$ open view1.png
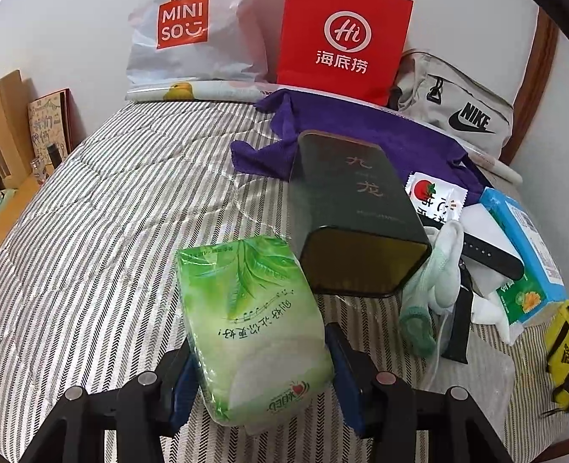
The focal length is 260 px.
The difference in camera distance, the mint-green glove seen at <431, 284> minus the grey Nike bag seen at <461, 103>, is -0.275 m.
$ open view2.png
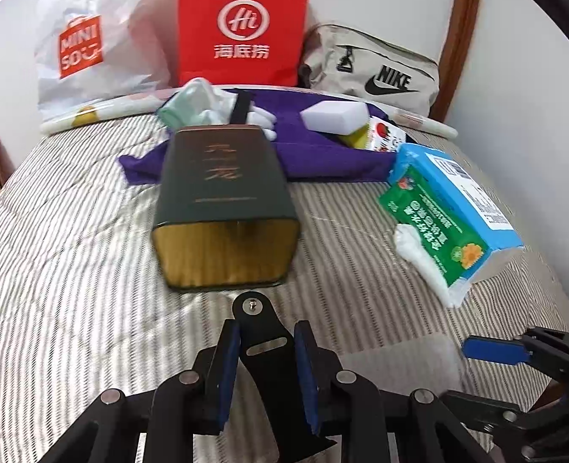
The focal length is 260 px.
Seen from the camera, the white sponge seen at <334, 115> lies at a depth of 0.296 m.
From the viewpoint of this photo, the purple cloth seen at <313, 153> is 0.246 m away.
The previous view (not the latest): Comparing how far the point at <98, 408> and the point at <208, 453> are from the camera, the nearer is the point at <98, 408>.
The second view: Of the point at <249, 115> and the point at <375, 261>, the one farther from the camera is the point at <249, 115>.
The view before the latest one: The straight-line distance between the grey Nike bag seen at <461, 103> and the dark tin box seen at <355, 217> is 0.510 m.
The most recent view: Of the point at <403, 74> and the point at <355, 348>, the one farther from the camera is the point at <403, 74>.
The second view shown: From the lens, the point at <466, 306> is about 0.190 m away.
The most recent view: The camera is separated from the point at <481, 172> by 0.467 m.
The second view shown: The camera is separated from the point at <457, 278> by 0.183 m.
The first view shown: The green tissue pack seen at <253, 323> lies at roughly 0.094 m from the camera.
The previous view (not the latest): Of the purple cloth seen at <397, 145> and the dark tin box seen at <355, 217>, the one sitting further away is the purple cloth.
